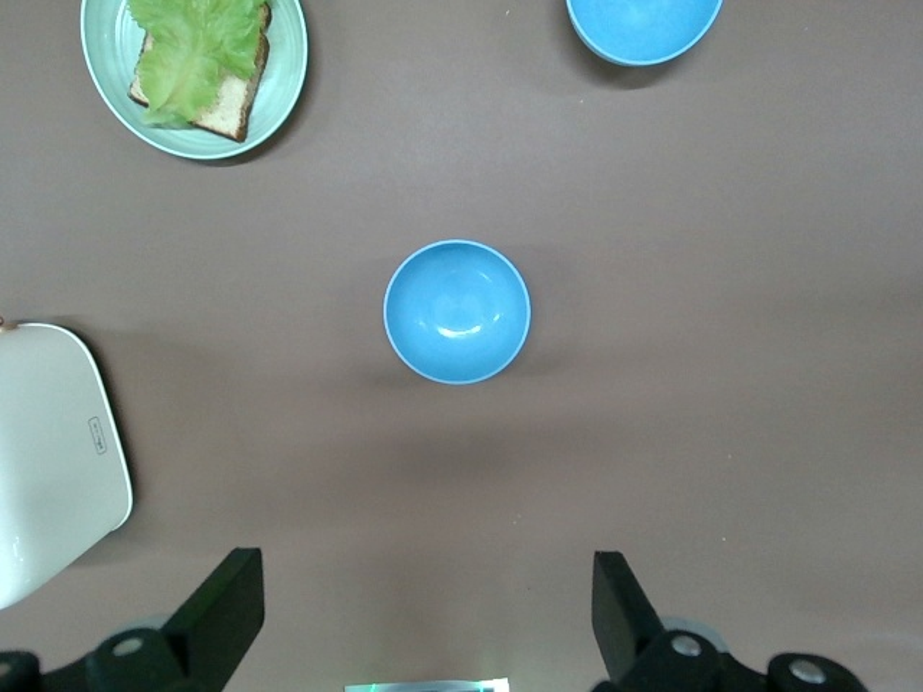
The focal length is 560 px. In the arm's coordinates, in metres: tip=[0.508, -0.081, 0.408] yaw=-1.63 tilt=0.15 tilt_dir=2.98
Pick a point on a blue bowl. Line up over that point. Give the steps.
Blue bowl: pixel (456, 299)
Where the gripper would land: (461, 320)
Gap right in the picture ≈ -0.004 m
Gap up in the picture ≈ 0.021 m
Picture right, in the arm's axes = (cos(yaw), sin(yaw)) = (cos(-1.63), sin(-1.63)) = (-0.059, -0.998)
Picture up, in the arm's axes = (-sin(yaw), cos(yaw)) = (0.998, -0.059)
Move = gap right · picture right + gap up · picture up = -0.004 · (-0.059, -0.998) + 0.021 · (0.998, -0.059) = (0.021, 0.003) m
Goal = tip + move = (0.508, -0.081) + (0.021, 0.003) = (0.529, -0.078) m
Distance to move = √(0.021² + 0.003²) = 0.021 m
Lined up already (within 0.02 m)? 0.021 ≥ 0.02, so no
